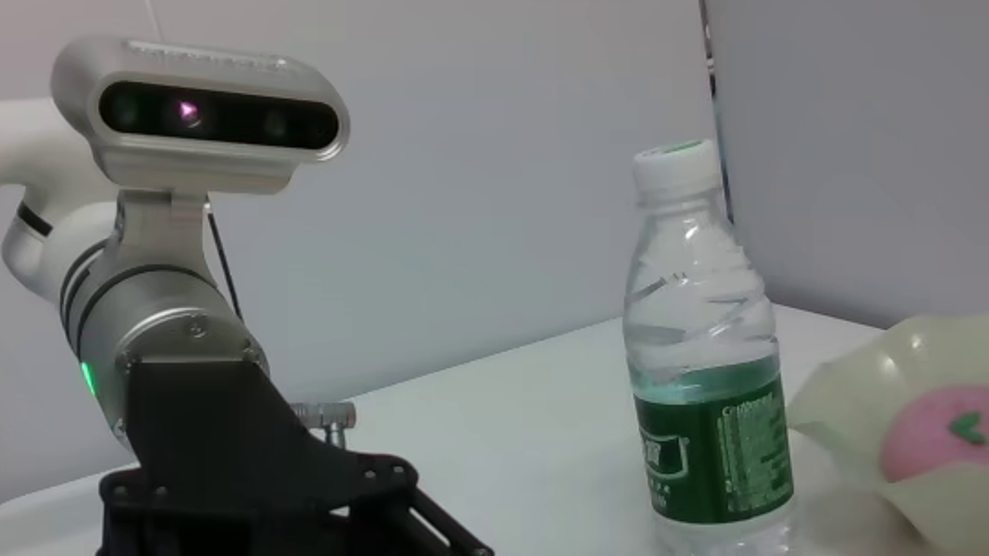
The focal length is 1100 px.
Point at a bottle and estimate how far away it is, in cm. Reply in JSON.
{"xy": [699, 316], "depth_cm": 42.9}
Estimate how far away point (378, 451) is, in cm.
71.5
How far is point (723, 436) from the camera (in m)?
0.437
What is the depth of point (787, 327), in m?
0.769
